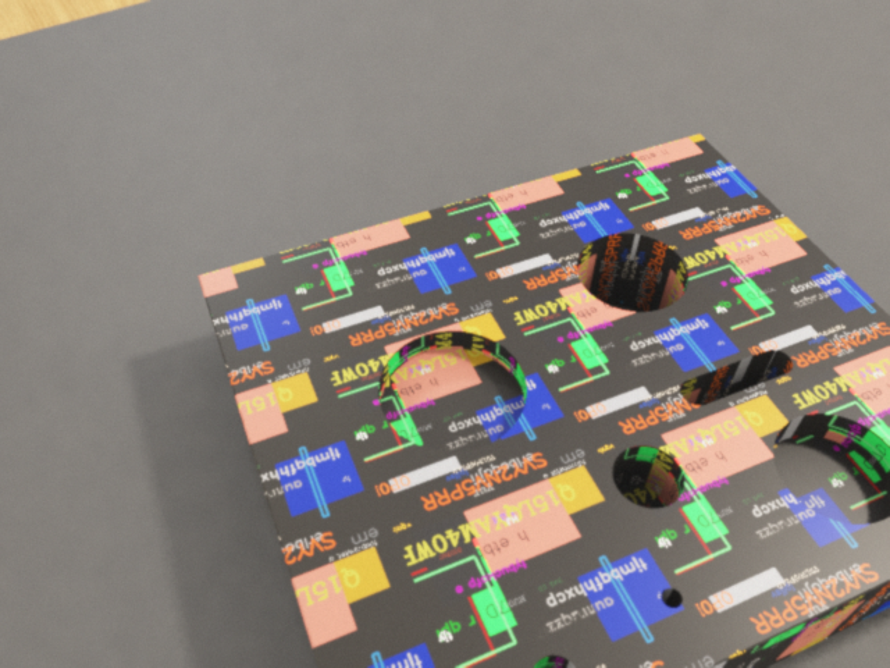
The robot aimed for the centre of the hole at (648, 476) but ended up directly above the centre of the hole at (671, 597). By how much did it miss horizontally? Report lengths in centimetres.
3.6
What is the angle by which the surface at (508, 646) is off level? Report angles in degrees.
0
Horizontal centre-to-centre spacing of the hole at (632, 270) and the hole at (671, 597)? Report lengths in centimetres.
11.9
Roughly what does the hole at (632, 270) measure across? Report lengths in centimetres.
3.9
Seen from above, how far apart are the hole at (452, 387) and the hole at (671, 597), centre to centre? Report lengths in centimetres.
8.8
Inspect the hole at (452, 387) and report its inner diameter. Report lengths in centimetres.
4.7
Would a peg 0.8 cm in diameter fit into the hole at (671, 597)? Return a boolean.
False
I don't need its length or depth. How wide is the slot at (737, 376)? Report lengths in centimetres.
1.0
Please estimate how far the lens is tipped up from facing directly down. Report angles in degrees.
40
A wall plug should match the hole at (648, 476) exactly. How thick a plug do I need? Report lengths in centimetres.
2.1
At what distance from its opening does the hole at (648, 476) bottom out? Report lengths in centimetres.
2.3
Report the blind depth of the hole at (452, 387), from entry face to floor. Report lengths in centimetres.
1.0
